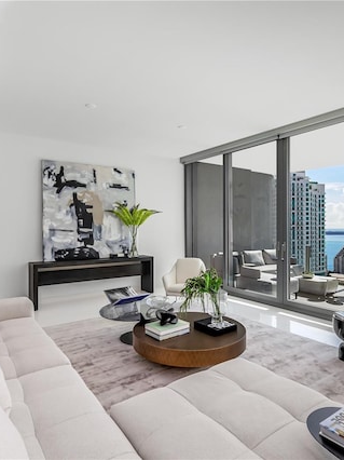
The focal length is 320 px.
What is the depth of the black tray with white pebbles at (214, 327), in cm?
294.1
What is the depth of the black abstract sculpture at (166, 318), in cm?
292.4
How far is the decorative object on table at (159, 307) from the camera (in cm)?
335.2
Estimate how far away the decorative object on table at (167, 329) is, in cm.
283.6
